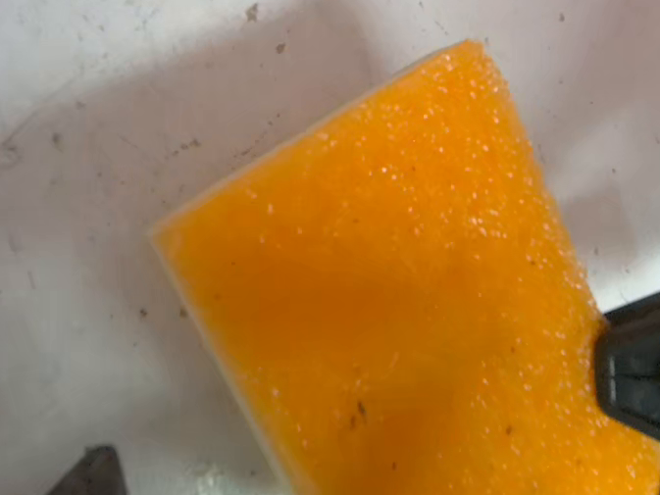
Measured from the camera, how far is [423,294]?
0.384 ft

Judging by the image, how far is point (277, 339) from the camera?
0.107 metres

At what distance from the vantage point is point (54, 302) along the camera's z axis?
0.415 ft

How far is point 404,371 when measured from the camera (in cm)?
11.6

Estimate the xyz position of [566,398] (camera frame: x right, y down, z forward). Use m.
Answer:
(0.047, 0.026, 0.132)

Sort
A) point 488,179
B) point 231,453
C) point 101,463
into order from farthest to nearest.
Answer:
point 231,453 > point 488,179 > point 101,463

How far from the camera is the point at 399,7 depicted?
0.158 meters

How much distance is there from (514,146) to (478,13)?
0.063 m

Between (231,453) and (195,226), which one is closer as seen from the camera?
(195,226)

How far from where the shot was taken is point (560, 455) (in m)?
0.131

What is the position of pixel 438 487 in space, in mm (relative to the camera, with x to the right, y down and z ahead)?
(19, 37, 120)

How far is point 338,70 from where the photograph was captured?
0.151m

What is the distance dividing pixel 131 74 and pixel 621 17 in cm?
16.1

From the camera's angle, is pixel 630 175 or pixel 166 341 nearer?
pixel 166 341

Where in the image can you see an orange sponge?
[390, 312]

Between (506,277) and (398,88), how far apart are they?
0.129 feet

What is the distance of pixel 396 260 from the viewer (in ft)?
0.375
